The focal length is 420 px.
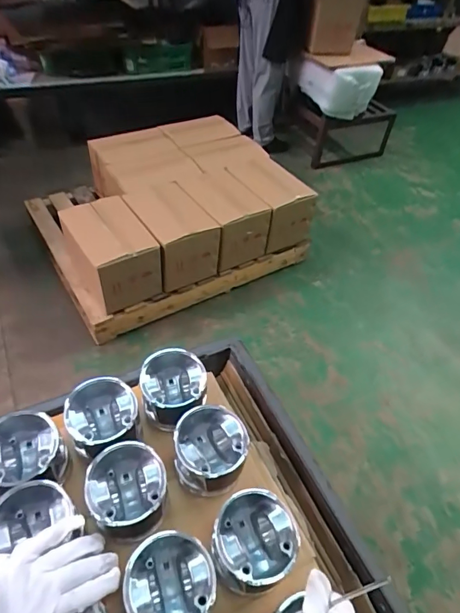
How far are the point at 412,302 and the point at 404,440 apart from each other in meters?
0.627

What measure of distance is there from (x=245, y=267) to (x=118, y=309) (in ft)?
1.776

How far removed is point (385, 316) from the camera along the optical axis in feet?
5.616

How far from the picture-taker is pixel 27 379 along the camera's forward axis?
1422mm

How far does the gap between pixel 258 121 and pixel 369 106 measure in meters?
0.582

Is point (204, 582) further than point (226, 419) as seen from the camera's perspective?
No

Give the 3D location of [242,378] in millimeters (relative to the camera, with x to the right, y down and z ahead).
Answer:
(22, 121, 709)

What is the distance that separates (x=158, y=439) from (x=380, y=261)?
156.1cm

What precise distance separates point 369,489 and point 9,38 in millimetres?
2167

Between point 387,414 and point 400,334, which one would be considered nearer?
point 387,414

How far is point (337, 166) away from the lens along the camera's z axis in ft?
7.891

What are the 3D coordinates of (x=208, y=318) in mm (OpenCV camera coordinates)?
(-83, 49, 1660)

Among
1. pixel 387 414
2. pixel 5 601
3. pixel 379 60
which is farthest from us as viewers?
pixel 379 60

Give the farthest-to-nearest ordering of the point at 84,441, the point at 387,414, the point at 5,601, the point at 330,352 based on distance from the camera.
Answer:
the point at 330,352, the point at 387,414, the point at 84,441, the point at 5,601

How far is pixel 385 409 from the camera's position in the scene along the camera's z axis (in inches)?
54.61

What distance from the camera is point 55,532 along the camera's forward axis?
43.5 centimetres

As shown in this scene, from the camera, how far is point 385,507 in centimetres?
121.2

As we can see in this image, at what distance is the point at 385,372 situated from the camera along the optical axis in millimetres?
1565

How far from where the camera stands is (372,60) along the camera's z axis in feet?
6.411

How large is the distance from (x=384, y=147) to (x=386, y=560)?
2108 millimetres

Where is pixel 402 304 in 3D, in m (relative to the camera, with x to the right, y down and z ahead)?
(0.718, -0.010, 1.748)

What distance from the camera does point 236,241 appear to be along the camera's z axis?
1.581 m
